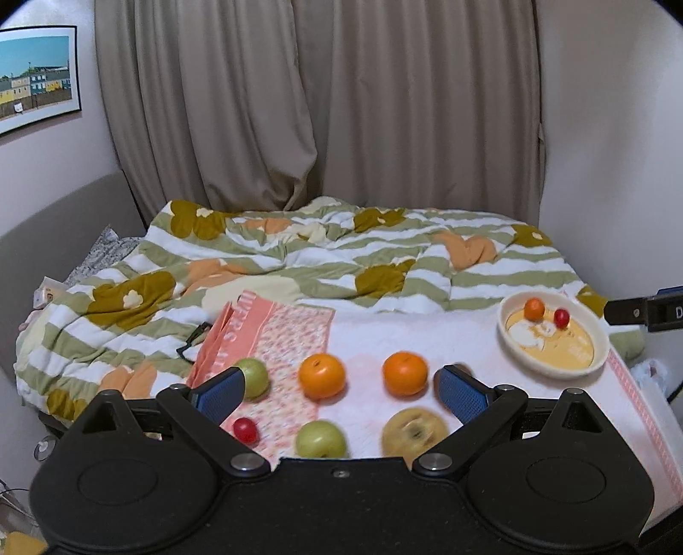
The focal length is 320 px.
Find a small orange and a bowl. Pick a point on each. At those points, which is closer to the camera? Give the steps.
Small orange: at (404, 370), depth ~ 36.6 cm
Bowl: at (513, 303), depth ~ 47.4 cm
Compare the depths: 36.6 < 47.4
Closer to the camera: small orange
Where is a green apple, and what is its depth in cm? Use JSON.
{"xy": [319, 438], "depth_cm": 29.1}
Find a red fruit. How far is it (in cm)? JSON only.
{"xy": [245, 430], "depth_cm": 32.5}
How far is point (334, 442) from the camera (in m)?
0.290
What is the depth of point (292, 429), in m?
0.350
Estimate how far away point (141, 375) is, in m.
0.664
